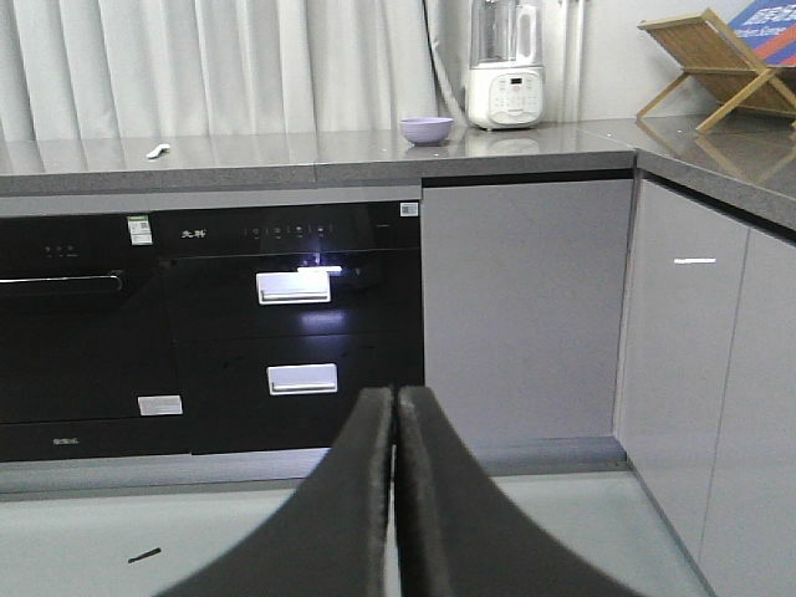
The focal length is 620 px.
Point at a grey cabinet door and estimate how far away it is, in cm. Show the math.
Location: (522, 311)
Edges: (424, 320), (619, 314)
Size in pixels = sqrt((619 - 424)**2 + (320 - 314)**2) = 195 px
Real size ~ 45.7 cm
Distance from the camera = focal length * real size / size in pixels = 620 * 45.7 / 195 = 145.3 cm
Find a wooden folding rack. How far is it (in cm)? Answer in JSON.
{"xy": [715, 62], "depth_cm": 159.7}
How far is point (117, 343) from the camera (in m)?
1.464
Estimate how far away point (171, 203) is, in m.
1.353
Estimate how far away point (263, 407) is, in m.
1.543
